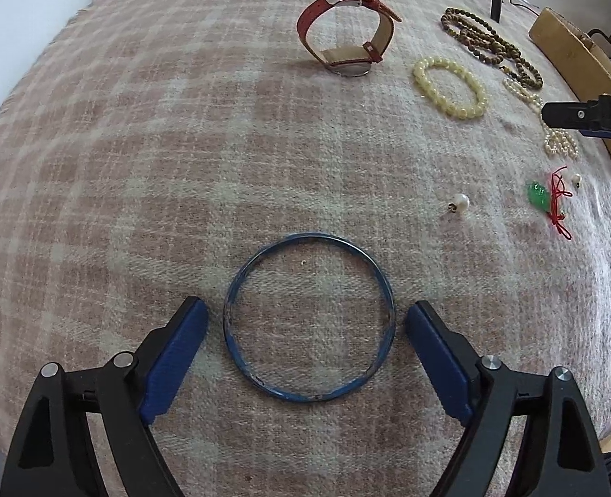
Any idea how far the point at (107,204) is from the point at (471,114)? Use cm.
Roughly 22.2 centimetres.
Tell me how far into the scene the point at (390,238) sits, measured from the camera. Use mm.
Roughly 123 millimetres.
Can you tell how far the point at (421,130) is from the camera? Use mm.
Roughly 143 millimetres.
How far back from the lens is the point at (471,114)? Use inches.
Roughly 5.8 inches.
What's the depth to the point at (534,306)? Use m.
Roughly 0.115 metres.
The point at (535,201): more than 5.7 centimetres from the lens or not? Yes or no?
Yes.
